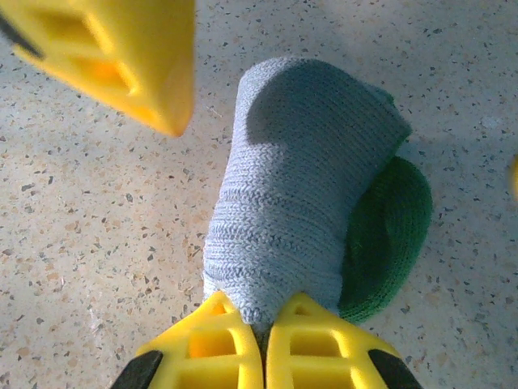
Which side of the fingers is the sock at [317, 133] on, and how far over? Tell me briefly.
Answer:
Close to 1.6 centimeters right.
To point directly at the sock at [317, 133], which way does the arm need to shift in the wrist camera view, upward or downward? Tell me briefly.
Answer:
Head up to aim at the sock at [317, 133].
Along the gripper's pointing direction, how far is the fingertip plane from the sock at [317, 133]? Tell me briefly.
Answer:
About 2.5 centimeters.
